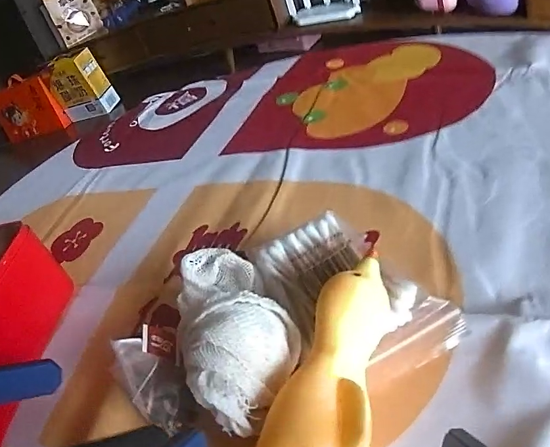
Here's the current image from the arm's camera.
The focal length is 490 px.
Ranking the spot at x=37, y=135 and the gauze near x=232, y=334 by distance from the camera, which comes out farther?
The spot at x=37, y=135

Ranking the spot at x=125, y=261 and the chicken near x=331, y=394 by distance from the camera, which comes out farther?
The spot at x=125, y=261

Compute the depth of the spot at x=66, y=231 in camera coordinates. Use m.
0.410 m

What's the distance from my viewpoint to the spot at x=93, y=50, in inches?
79.8 in

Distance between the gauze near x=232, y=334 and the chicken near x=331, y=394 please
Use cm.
4.4 cm

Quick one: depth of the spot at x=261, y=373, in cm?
17.8 cm

